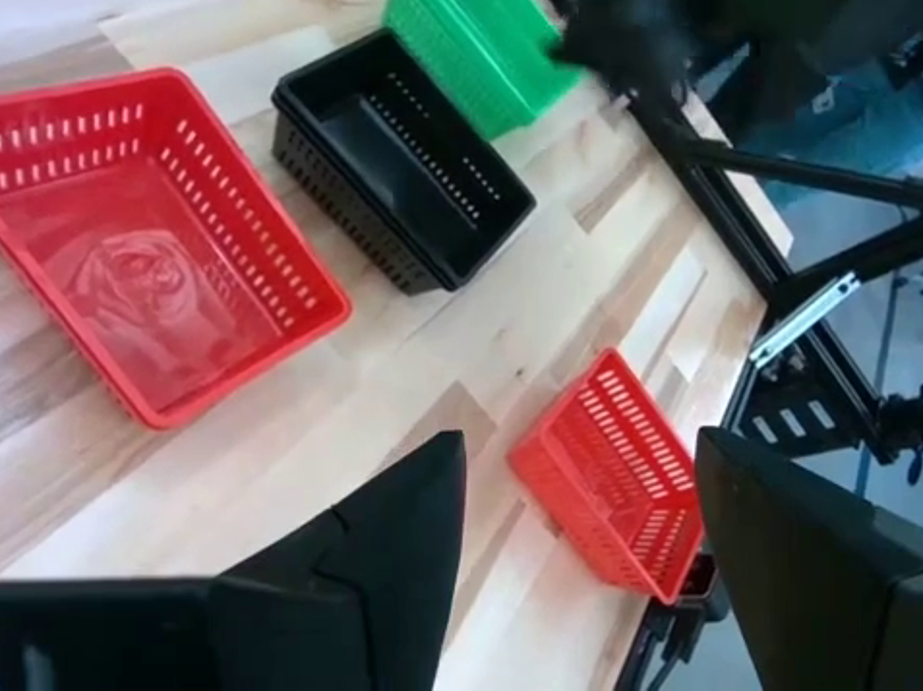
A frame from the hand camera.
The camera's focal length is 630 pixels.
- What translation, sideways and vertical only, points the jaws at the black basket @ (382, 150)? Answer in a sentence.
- To center the black basket @ (382, 150) on the tool axis, the gripper moves 0.114 m to the left and 0.036 m up.
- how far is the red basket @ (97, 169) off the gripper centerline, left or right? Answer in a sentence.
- The lateral shift required before the jaws line up with the red basket @ (97, 169) is 0.237 m to the left.
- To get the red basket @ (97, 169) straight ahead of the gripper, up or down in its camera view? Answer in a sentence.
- To point straight at the red basket @ (97, 169), the robot's hand shifts in its camera picture up.
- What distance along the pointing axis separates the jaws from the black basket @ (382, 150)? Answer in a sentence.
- To be level with the black basket @ (382, 150), the gripper must still advance 0.382 m.
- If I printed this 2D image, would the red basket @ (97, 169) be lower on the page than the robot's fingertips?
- No.
